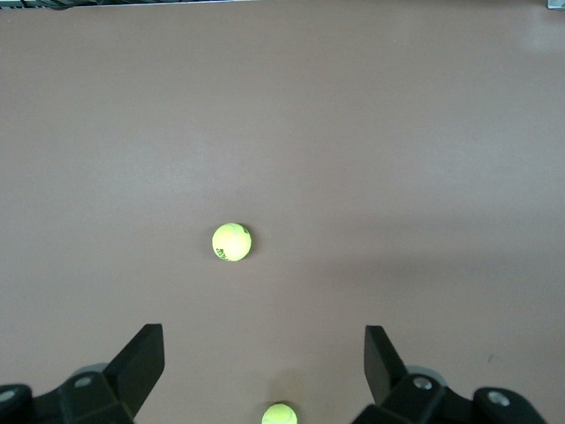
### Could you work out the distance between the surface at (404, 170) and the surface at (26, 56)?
My estimate is 0.734 meters.

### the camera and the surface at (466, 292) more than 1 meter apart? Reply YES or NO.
NO

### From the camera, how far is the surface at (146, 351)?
0.132 meters.

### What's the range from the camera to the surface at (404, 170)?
Somewhere near 0.636 meters.

